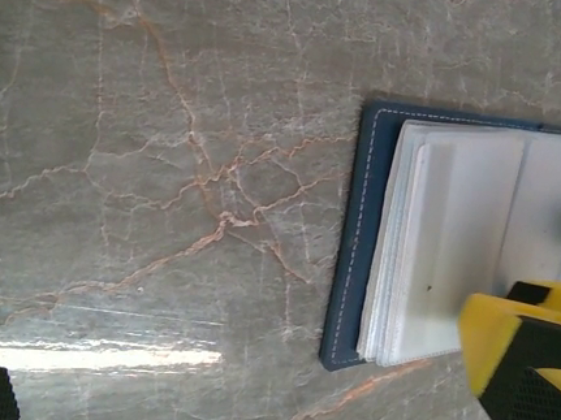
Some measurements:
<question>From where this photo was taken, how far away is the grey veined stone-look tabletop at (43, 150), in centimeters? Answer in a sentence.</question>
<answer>The estimated depth of the grey veined stone-look tabletop at (43, 150) from the camera is 12.7 cm.</answer>
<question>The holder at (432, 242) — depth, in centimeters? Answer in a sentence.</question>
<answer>Relative to the camera, the holder at (432, 242) sits at a depth of 20.3 cm.</answer>
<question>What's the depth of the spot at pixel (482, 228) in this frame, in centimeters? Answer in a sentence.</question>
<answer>The range from the camera to the spot at pixel (482, 228) is 21.9 cm.</answer>
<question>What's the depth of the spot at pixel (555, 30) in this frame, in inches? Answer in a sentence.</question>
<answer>Seen from the camera, the spot at pixel (555, 30) lies at a depth of 8.9 in.</answer>
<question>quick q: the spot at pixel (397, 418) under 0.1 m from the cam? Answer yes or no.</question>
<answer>no</answer>
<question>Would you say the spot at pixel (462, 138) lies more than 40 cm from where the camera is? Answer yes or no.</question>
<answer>no</answer>
